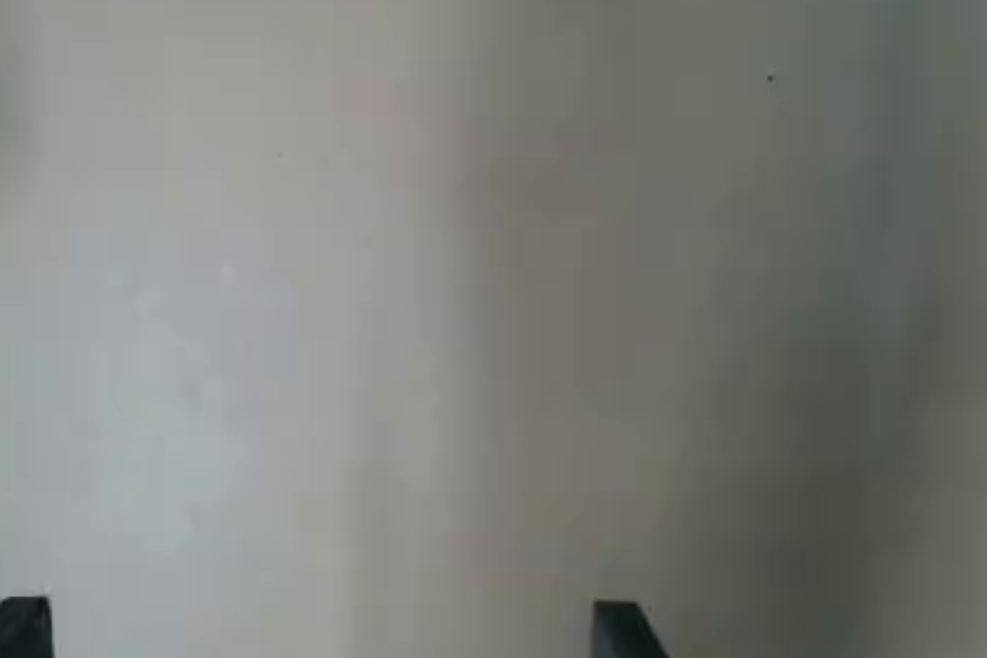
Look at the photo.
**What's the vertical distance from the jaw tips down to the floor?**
0.421 metres.

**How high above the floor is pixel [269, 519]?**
0.000 metres.

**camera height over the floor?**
0.566 metres.

